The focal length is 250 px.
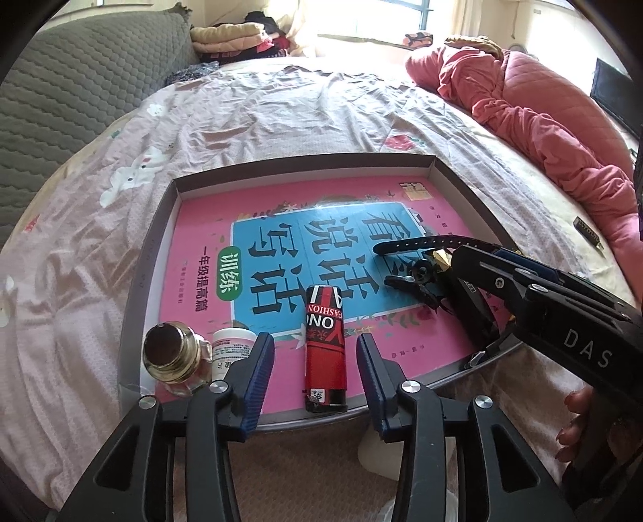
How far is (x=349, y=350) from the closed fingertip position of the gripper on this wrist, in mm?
27

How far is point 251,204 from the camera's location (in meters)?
0.224

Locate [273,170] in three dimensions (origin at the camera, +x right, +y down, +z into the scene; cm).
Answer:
(-4.5, -10.7, 23.3)

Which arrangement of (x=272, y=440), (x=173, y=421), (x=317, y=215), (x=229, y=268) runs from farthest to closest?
(x=317, y=215), (x=229, y=268), (x=272, y=440), (x=173, y=421)

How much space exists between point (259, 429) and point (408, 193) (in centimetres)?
25.0

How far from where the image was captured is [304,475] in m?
0.106

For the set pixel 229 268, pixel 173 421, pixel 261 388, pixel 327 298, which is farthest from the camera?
pixel 229 268

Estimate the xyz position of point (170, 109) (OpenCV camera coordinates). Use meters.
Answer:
(-0.377, -0.427, 0.444)

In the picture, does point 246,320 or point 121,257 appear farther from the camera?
point 121,257

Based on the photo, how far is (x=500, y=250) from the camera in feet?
0.472

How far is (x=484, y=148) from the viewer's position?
0.376m

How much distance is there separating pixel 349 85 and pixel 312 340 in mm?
694

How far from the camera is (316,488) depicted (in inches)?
4.01

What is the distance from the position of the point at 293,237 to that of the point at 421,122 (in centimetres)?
43.0

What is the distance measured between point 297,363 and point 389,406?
0.265ft

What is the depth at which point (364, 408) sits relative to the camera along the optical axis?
4.04 inches

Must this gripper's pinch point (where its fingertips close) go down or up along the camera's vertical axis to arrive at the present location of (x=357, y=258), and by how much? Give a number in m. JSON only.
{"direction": "up", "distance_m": 0.048}

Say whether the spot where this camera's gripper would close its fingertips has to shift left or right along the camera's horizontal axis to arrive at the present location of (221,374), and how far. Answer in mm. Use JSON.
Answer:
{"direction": "left", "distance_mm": 48}

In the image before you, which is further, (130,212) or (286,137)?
(286,137)

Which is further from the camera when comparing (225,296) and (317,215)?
(317,215)

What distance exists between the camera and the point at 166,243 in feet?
0.614

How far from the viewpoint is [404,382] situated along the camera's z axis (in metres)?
0.076

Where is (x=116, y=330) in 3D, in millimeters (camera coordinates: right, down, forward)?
(-159, 43, 146)

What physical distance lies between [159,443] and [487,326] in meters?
0.181

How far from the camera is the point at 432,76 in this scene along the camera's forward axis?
24.76 inches

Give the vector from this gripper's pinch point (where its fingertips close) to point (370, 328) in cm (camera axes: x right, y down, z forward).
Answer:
(3.4, -0.1, 2.5)

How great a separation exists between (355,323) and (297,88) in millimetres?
601
